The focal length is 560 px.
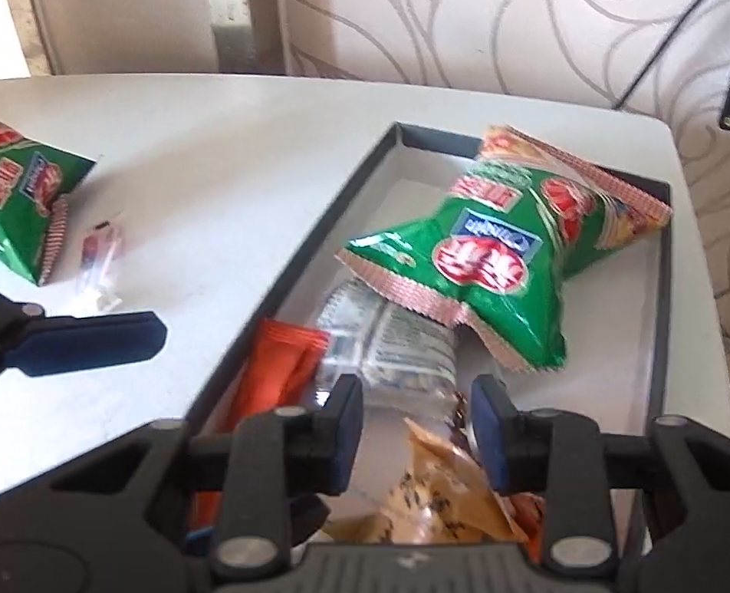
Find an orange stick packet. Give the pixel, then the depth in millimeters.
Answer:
(284, 361), 227 millimeters

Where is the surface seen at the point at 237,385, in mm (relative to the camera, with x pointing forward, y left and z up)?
(231, 53, -37)

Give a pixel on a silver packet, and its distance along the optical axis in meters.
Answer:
(392,346), 0.225 meters

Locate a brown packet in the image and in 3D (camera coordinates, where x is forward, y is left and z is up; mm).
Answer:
(445, 492), at (178, -26, -65)

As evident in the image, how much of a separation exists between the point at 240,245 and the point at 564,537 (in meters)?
0.294

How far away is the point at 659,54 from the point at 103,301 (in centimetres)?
51.0

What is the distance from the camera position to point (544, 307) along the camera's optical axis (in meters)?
0.219

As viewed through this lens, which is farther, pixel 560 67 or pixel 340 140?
pixel 560 67

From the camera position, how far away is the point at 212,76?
486 millimetres

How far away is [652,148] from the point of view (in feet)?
1.238

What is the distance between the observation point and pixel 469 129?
1.303 ft

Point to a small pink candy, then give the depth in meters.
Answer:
(100, 254), 0.329 meters

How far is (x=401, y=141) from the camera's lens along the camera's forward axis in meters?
0.337

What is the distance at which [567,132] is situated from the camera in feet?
1.286

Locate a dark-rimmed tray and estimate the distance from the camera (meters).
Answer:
[361, 177], 0.310 meters

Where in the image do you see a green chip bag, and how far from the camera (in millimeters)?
(499, 254), 225 millimeters

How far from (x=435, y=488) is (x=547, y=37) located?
46.0 centimetres

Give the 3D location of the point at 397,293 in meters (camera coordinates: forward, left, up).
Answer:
(0.249, -0.014, 0.001)

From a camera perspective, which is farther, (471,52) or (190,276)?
(471,52)

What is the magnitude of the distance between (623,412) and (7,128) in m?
0.401

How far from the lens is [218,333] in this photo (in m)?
0.286

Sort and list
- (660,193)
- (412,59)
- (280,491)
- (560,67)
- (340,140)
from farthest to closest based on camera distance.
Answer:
(412,59) > (560,67) > (340,140) > (660,193) > (280,491)

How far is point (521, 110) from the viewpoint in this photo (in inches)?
16.32
